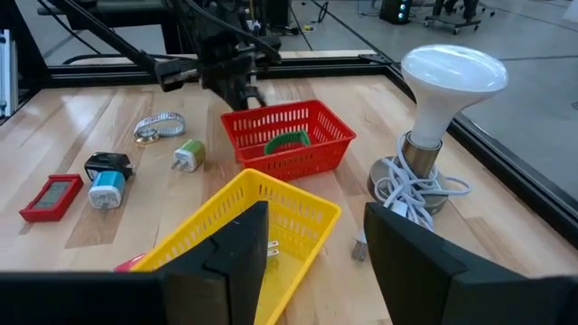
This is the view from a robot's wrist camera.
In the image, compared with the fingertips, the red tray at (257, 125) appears higher.
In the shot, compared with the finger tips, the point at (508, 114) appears higher.
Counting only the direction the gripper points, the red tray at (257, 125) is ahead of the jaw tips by 32.4cm.
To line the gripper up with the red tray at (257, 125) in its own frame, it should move 5.7cm left and 4.0cm down.
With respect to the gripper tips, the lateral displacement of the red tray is 5.7cm left.
